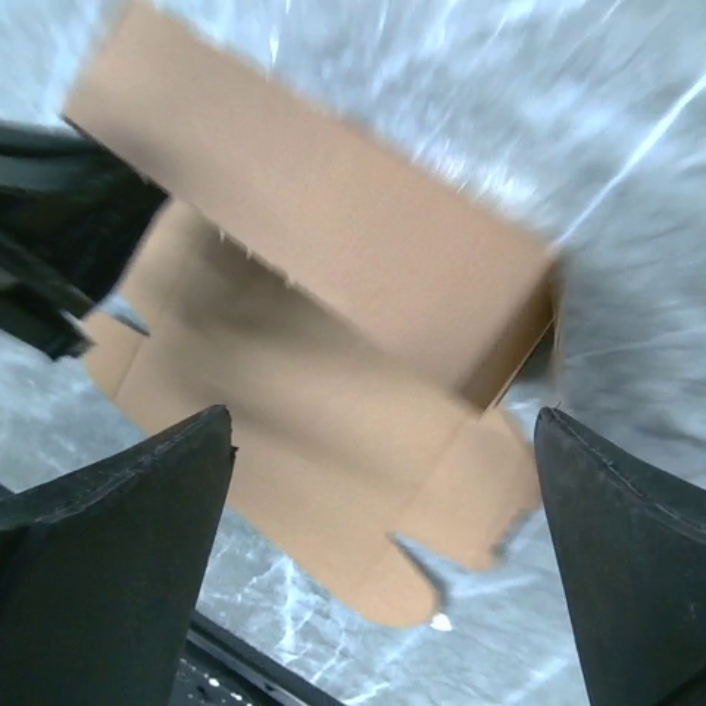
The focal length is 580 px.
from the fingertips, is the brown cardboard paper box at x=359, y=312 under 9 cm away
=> Yes
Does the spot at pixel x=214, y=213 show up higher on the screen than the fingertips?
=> Yes
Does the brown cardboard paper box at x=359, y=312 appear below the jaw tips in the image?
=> No
